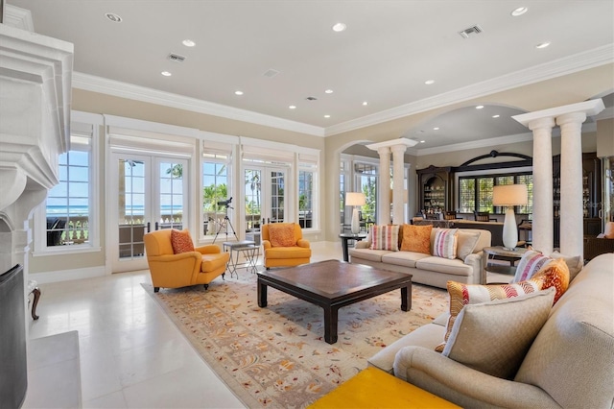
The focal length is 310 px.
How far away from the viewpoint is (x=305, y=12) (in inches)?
126

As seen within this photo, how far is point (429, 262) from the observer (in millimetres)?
4242

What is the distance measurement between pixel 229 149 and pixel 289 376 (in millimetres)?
5072

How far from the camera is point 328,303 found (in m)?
2.66

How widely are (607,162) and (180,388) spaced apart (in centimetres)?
895

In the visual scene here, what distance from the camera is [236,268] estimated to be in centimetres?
568

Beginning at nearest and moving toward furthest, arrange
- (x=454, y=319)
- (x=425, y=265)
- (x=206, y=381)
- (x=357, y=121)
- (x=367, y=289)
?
(x=454, y=319)
(x=206, y=381)
(x=367, y=289)
(x=425, y=265)
(x=357, y=121)

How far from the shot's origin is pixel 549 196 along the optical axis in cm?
452

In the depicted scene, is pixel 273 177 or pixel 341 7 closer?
pixel 341 7

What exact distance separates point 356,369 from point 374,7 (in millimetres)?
3338

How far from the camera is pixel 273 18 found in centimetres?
329

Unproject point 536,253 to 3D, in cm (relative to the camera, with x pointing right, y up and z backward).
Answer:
(165, -36, -220)

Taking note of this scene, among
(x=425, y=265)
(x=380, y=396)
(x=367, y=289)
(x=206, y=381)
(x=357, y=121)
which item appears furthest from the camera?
(x=357, y=121)

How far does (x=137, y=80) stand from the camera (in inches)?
194

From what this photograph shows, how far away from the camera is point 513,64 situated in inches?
175

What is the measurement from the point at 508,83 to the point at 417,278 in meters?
3.42

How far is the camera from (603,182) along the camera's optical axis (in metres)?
6.79

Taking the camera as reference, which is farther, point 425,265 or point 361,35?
point 425,265

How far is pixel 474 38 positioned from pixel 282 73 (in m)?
2.59

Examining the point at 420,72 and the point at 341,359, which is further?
the point at 420,72

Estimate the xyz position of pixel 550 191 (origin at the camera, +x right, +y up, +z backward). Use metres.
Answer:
(3.60, 0.19, -4.53)

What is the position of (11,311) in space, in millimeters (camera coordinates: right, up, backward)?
(-1405, -508, -1452)

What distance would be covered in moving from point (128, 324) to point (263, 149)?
461 cm
